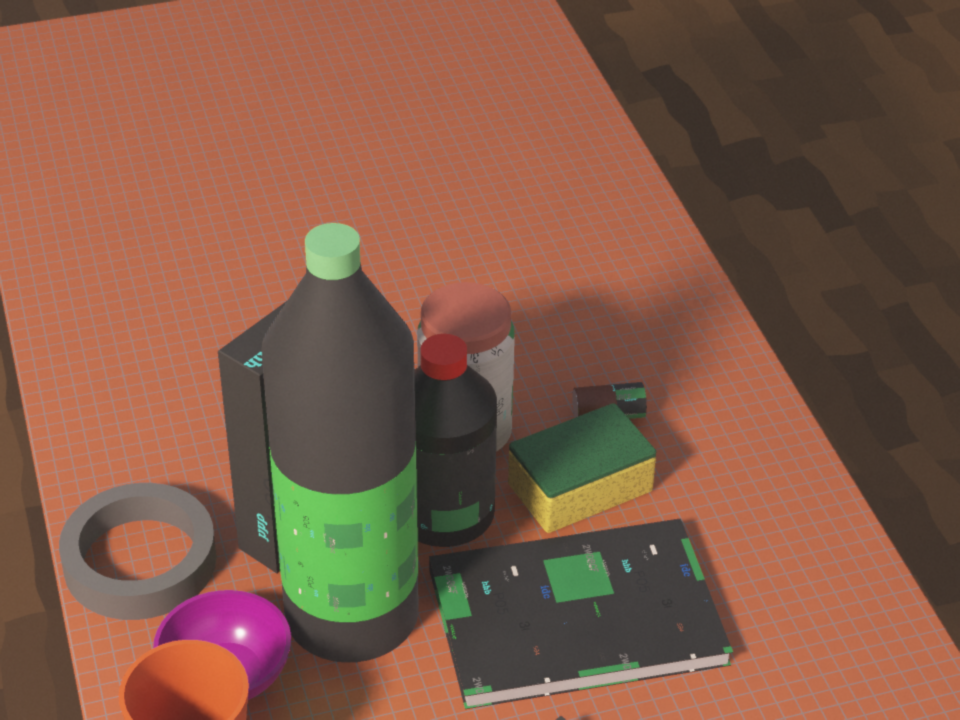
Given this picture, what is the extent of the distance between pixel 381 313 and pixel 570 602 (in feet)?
0.906

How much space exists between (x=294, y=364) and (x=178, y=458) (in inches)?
12.46

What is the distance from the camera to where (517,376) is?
145.7 centimetres

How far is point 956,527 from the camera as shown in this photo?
2330 mm

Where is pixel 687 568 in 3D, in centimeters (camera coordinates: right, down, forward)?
(13.7, 13.8, 129.9)

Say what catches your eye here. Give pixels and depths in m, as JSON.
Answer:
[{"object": "sponge", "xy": [581, 467], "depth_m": 1.330}]

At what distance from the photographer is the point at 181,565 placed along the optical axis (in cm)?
128.3

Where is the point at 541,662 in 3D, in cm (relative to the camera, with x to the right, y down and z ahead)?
(3.9, 19.1, 123.9)

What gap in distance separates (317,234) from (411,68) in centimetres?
70.2

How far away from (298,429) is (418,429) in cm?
15.4

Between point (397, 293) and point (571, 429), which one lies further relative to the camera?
point (397, 293)

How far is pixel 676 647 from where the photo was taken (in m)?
1.249

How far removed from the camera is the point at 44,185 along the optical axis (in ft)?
5.326

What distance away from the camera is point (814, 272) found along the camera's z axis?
2679 millimetres

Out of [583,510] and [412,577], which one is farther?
[583,510]

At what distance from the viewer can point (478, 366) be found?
132.5 centimetres

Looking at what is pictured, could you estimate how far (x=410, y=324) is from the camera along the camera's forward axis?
149.9 centimetres

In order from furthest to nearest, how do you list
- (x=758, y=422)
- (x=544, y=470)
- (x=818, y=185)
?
1. (x=818, y=185)
2. (x=758, y=422)
3. (x=544, y=470)
